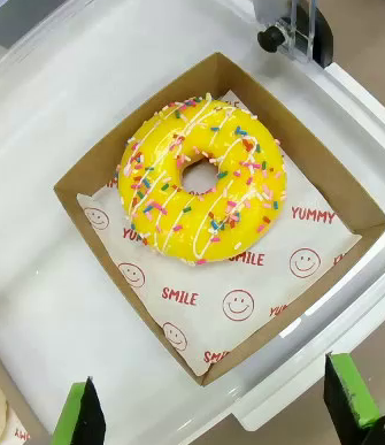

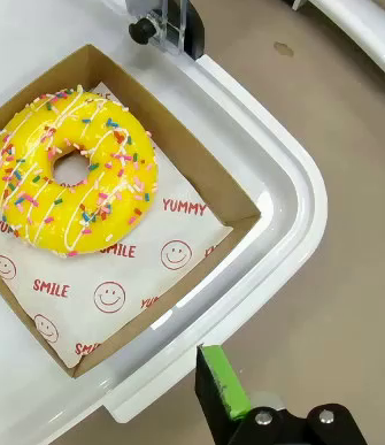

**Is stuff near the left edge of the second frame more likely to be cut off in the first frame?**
no

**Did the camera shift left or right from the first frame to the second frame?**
right

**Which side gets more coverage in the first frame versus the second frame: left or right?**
left

